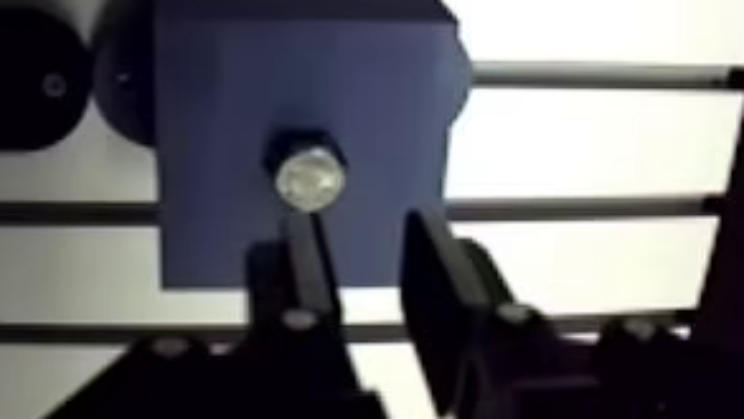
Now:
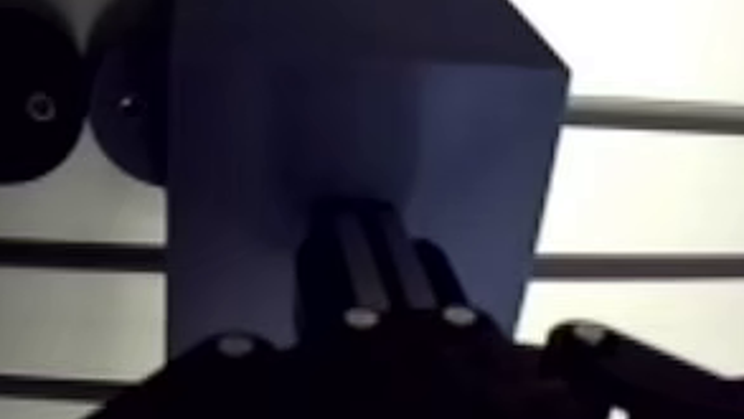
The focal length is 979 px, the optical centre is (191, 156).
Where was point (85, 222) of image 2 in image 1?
[91, 183]
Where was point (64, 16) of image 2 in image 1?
[70, 13]
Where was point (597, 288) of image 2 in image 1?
[523, 228]
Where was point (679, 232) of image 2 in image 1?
[596, 177]
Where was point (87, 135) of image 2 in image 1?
[92, 107]
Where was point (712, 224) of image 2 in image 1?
[625, 169]
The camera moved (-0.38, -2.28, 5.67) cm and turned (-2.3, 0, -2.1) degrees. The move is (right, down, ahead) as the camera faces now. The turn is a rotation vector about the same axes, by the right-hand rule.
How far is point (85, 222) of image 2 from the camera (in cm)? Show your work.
Match in image 1: (91, 183)
Lens distortion: small
With the camera's turn undone = (91, 183) rotated by (2.3, 0, 2.1) degrees = (91, 140)
Parallax in y = 140 - 222 = -82 px
Pixels from centre = 140 - 156 = -16 px
Depth = (focal length × move down - pixels from centre × move ahead) / parallax = (979 × (-2.28) - (-16) × 5.67) / (-82) = (-2232.12 - (-90.72)) / (-82) = -2141.4 / (-82) = 26.1 cm
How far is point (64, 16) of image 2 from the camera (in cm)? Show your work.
Match in image 1: (70, 13)
Lens distortion: small
With the camera's turn undone = (70, 13) rotated by (2.3, 0, 2.1) degrees = (75, -32)
Parallax in y = -32 - 16 = -48 px
Pixels from centre = -32 - 156 = -188 px
Depth = (focal length × move down - pixels from centre × move ahead) / parallax = (979 × (-2.28) - (-188) × 5.67) / (-48) = (-2232.12 - (-1065.96)) / (-48) = -1166.16 / (-48) = 24.3 cm
